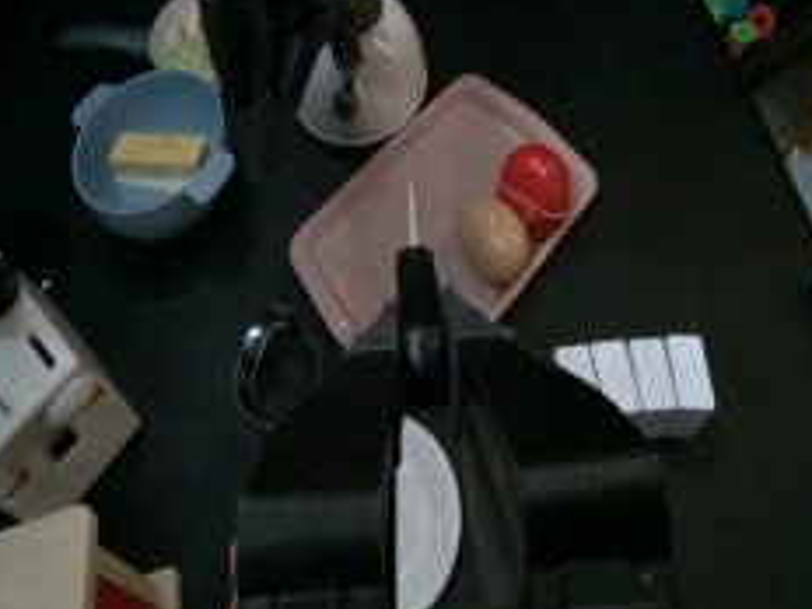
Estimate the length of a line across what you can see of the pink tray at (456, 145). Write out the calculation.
True size ~ 22.8 cm
Edge pixels: (336, 336), (547, 126)
Size in the image = sqrt((547 - 336)**2 + (336 - 126)**2) = 298 px
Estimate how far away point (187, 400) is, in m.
0.388
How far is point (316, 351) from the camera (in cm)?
36.1
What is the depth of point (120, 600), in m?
0.262
